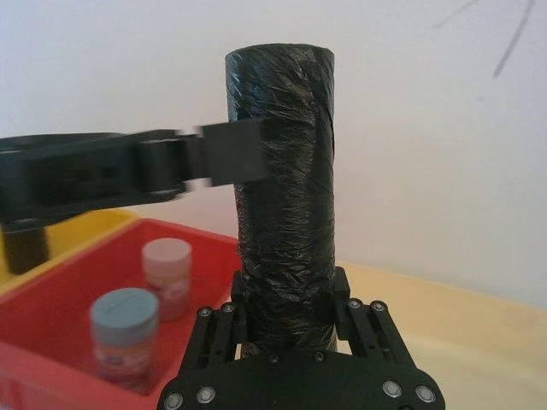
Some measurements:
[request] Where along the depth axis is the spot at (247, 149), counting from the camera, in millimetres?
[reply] 120
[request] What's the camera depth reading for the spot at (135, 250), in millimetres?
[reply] 412
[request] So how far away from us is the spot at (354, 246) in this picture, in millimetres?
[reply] 471
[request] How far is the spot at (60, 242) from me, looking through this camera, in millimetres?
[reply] 453
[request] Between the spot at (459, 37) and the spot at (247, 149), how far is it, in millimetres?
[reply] 330
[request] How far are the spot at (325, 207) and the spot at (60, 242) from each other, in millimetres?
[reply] 442
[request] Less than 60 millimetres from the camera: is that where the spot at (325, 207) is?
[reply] no
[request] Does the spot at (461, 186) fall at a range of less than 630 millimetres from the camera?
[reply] yes
